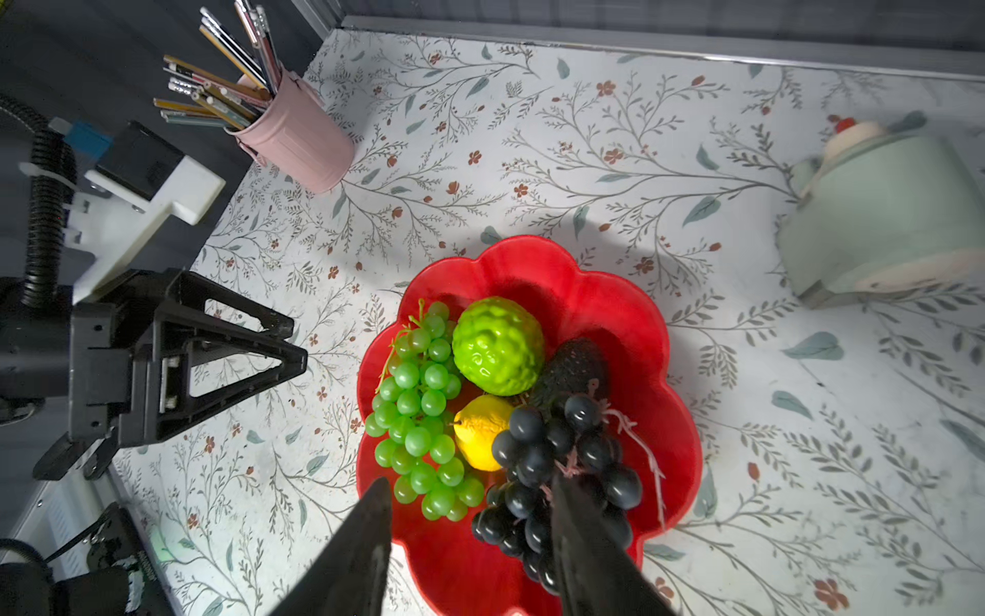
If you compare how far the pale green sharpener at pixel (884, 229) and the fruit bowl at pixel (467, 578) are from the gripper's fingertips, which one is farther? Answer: The pale green sharpener.
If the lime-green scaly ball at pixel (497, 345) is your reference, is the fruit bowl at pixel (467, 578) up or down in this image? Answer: Down.
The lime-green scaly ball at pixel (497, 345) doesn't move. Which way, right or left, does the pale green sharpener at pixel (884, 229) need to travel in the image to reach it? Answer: Left.
